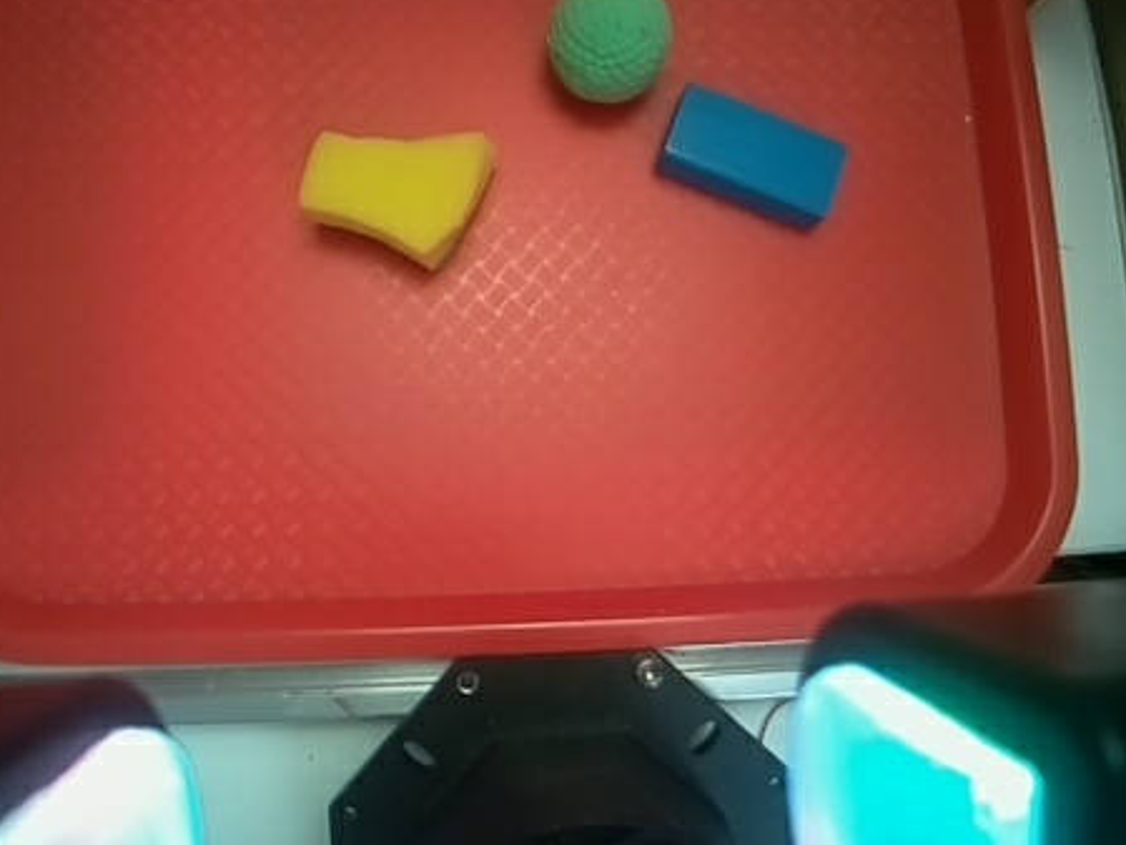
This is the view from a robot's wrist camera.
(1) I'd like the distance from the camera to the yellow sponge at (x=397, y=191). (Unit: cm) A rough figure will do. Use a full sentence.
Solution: In this image, the depth of the yellow sponge at (x=397, y=191) is roughly 27 cm.
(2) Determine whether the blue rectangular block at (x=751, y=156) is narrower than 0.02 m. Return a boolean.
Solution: false
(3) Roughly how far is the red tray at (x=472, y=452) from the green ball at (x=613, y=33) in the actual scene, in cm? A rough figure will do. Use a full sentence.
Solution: The green ball at (x=613, y=33) lies at a distance from the red tray at (x=472, y=452) of about 15 cm.
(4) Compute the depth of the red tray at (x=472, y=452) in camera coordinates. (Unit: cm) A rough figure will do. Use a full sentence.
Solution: The range from the camera to the red tray at (x=472, y=452) is 29 cm.
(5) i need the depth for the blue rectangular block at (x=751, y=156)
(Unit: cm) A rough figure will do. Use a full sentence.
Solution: Along the camera's viewing axis, the blue rectangular block at (x=751, y=156) is 29 cm out.
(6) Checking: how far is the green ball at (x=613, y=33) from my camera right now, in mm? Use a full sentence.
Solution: The green ball at (x=613, y=33) has a depth from the camera of 266 mm.
